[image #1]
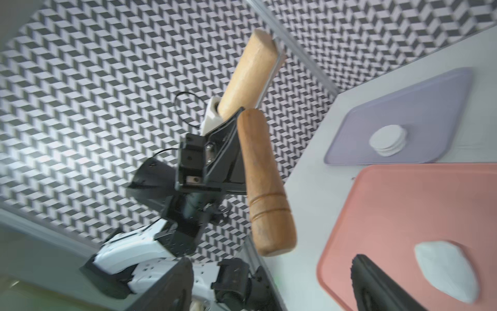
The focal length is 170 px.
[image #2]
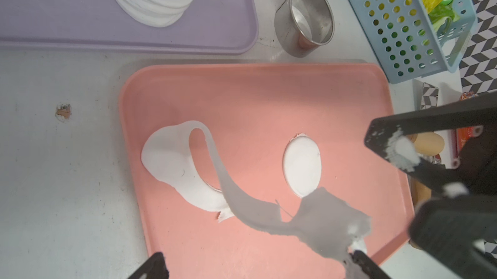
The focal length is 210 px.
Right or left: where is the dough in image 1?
right
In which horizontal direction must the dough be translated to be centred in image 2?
right
